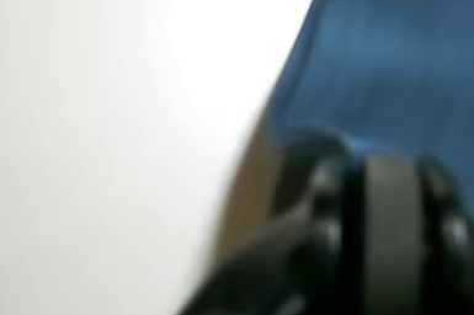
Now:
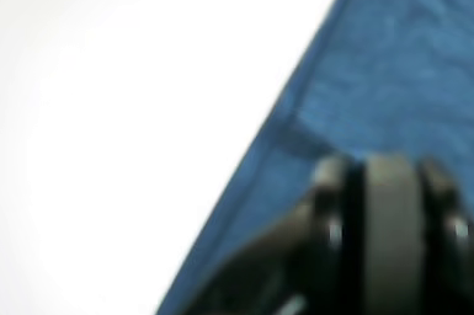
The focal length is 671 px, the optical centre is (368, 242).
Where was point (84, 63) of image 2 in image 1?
out of view
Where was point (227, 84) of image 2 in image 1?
out of view
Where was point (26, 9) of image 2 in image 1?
out of view
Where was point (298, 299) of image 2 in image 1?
on the gripper
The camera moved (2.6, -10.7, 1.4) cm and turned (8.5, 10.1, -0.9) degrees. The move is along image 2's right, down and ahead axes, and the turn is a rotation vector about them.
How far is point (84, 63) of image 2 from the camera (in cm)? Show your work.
In image 1: out of view, so can't triangulate
Estimated depth ≈ 22.8 cm
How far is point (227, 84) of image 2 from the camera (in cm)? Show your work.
In image 1: out of view, so can't triangulate
Estimated depth ≈ 25.3 cm
